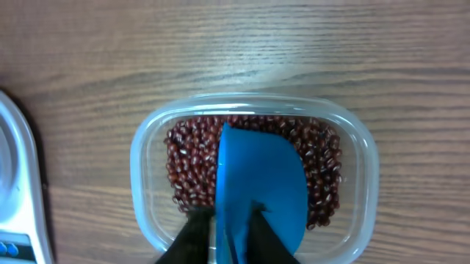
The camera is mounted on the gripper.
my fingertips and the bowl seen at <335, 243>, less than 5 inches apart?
No
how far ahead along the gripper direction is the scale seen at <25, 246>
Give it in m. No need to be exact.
0.11 meters in the pointing direction.
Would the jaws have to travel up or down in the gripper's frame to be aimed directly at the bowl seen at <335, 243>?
It's down.
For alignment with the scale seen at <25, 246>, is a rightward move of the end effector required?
No
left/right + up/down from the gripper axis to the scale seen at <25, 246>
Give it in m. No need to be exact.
Move 0.23 meters left and 0.15 meters down.
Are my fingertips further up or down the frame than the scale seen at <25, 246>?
The fingertips are further up in the frame.
